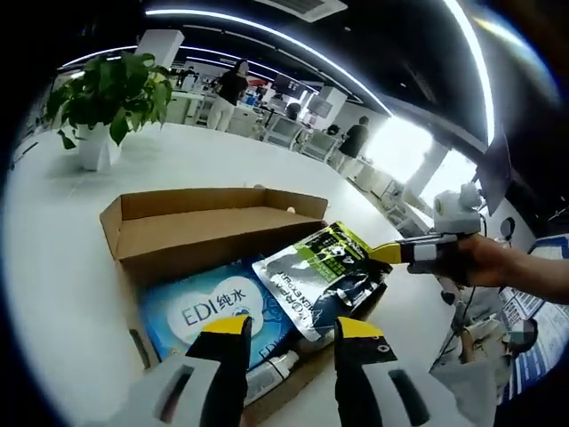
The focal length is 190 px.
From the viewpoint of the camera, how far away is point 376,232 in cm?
65.2

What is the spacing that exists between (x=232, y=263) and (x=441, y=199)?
0.300 meters

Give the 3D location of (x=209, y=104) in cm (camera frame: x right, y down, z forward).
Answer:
(-121.7, -183.6, 205.6)

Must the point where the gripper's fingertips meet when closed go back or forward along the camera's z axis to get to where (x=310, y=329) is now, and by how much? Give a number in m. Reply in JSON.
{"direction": "forward", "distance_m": 0.048}

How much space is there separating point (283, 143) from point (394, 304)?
2683 millimetres

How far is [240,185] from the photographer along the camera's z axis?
468 millimetres

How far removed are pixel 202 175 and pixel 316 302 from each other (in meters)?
0.410

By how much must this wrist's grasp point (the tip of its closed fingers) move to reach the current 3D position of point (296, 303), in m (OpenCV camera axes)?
(0.006, 0.028, 0.068)

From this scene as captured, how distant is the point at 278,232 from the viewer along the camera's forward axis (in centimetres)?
24.5

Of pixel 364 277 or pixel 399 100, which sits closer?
pixel 364 277

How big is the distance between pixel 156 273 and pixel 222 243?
0.078 m

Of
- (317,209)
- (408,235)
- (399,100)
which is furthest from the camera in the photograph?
(399,100)

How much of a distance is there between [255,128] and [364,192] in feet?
9.634

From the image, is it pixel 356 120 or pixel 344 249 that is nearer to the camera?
pixel 344 249

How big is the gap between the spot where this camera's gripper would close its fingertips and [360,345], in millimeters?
59

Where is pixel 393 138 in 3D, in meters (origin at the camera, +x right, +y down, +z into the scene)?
(2.694, -2.497, 4.067)

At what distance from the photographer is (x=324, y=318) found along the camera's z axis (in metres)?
0.182

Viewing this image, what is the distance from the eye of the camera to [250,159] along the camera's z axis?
0.650 metres

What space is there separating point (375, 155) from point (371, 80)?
2.109 metres

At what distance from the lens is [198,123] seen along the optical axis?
2.227 metres

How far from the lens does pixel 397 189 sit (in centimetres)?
400.1

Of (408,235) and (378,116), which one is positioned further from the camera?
(378,116)

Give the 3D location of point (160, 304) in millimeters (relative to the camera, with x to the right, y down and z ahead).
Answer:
(-132, 73, 141)

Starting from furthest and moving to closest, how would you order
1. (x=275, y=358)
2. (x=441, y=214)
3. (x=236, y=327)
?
(x=441, y=214)
(x=275, y=358)
(x=236, y=327)

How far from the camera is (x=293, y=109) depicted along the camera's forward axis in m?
2.174

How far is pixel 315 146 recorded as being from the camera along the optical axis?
9.583 ft

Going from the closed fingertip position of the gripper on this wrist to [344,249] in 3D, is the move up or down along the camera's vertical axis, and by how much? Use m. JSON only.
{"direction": "up", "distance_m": 0.025}
